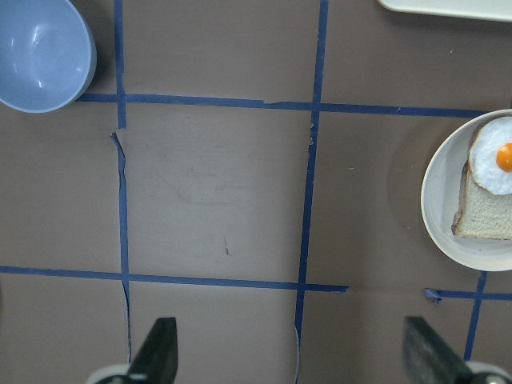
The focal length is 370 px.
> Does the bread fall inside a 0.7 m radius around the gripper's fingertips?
yes
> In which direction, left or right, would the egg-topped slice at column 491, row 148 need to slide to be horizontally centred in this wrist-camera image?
left
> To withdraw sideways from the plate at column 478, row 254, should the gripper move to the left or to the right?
left
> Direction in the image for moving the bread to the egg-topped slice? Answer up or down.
up
